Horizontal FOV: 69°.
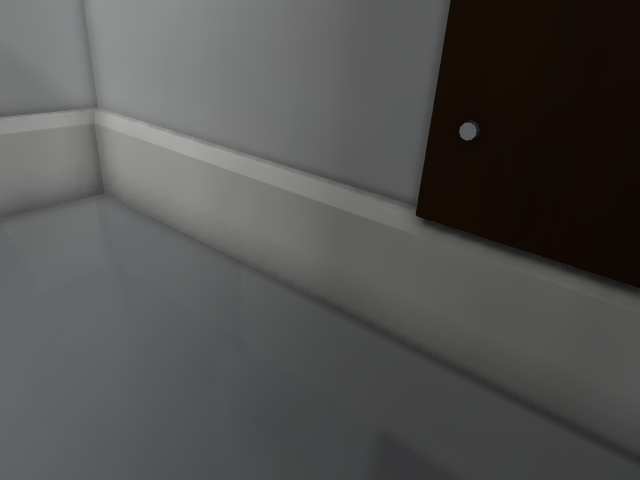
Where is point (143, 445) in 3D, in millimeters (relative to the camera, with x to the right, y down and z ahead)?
(-94, 110, 250)

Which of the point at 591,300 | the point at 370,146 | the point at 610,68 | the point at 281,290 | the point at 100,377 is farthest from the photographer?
the point at 281,290

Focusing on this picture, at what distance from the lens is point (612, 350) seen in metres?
0.253

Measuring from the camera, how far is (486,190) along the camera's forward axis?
0.266m

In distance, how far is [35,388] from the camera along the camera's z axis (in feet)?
0.922

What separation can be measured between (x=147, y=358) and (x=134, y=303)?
0.232 ft

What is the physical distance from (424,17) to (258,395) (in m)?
0.249

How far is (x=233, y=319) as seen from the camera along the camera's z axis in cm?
35.7

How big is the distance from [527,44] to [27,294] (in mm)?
388

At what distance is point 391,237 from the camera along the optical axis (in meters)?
0.323

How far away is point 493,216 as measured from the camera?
0.881ft

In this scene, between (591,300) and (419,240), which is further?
(419,240)

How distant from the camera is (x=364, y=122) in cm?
32.5

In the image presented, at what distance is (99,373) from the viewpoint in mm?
296

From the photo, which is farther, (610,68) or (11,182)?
(11,182)

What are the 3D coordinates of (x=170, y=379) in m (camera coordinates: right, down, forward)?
(-0.095, 0.088, 0.295)

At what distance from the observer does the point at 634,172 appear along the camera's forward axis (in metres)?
0.219

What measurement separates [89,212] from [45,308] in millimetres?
193

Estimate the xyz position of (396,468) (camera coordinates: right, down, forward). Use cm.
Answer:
(4.1, 12.1, 24.7)

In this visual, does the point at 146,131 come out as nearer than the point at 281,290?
No

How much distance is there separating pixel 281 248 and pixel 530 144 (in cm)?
21.8

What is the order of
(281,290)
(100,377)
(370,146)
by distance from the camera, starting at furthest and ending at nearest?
(281,290) → (370,146) → (100,377)

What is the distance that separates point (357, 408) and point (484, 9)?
0.233 meters
